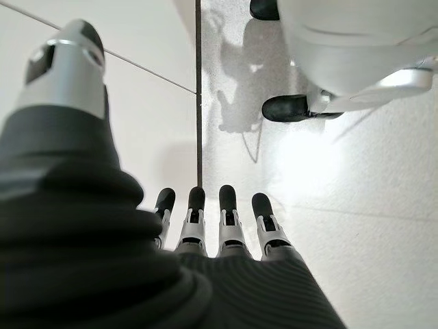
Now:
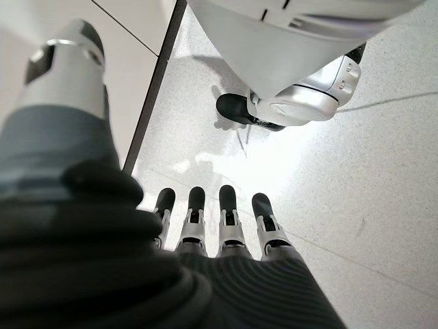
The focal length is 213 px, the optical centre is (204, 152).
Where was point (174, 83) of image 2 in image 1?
[214, 111]
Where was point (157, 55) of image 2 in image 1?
[194, 92]
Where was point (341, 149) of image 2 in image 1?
[419, 109]
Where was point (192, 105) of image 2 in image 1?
[238, 124]
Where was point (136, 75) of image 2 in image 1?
[186, 117]
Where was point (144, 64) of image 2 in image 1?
[188, 105]
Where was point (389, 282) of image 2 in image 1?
out of view
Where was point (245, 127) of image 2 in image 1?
[301, 125]
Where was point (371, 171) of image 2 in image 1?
out of view
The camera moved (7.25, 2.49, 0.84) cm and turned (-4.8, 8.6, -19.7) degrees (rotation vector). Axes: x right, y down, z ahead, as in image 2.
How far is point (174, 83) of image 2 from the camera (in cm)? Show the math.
Match in image 1: (214, 111)
Lens distortion: small
Corrected for the turn = (214, 111) rotated by (4.8, -8.6, 19.7) degrees = (199, 93)
Shift in x = 199 - 174 = 25 px
Pixels from centre = 199 - 204 = -5 px
Depth = (focal length * move right - pixels from centre * move ahead) / shift = (213 * 7.25 - (-5) * 0.84) / 25 = (1544.25 - (-4.2)) / 25 = 1548.45 / 25 = 61.9 cm
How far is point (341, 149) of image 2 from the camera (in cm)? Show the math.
Match in image 1: (419, 109)
Lens distortion: too large to triangulate
Depth ≈ 55.4 cm
